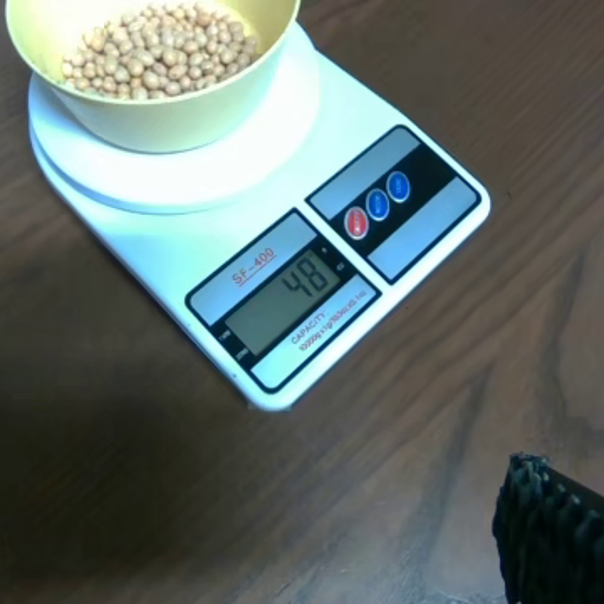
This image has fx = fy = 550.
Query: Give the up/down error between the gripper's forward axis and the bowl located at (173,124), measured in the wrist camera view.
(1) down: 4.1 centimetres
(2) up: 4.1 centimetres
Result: 2
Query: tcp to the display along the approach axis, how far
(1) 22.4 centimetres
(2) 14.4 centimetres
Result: 2
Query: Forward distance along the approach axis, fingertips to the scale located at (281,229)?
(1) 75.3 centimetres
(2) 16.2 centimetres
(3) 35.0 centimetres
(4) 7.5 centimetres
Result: 2
